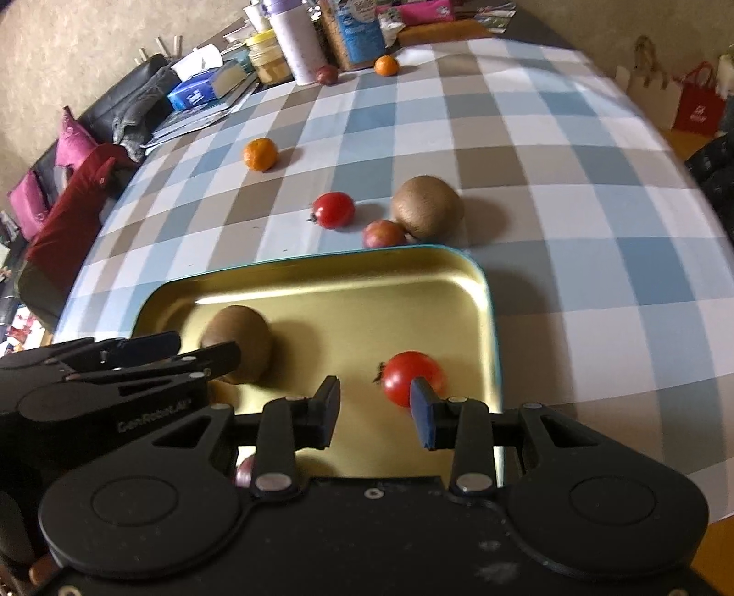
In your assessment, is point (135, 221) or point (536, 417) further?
point (135, 221)

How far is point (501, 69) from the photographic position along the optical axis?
394mm

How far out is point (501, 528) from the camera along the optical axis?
44 mm

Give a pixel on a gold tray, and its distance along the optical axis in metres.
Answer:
[321,284], 0.267 metres

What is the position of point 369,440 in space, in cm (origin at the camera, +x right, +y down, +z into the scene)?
(-0.3, 8.9, 20.6)

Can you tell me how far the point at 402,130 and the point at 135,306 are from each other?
37.6 cm

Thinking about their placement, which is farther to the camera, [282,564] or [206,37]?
[206,37]

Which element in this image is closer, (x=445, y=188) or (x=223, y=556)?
(x=223, y=556)

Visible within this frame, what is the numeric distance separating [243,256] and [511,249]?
245 mm

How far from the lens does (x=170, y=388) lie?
115 millimetres

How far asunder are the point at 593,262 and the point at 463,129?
0.208 metres

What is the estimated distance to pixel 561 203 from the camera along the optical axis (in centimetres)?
26.0

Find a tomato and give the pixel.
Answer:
[411, 376]

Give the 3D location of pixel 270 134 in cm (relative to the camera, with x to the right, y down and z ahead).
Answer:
(-15.1, -24.1, 43.9)

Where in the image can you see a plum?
(245, 472)

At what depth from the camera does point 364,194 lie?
31.9 cm

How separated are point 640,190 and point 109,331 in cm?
60.9

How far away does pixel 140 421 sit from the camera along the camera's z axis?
9.9cm

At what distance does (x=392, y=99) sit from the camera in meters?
0.409

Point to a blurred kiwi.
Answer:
(254, 340)

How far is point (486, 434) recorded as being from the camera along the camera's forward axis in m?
0.074
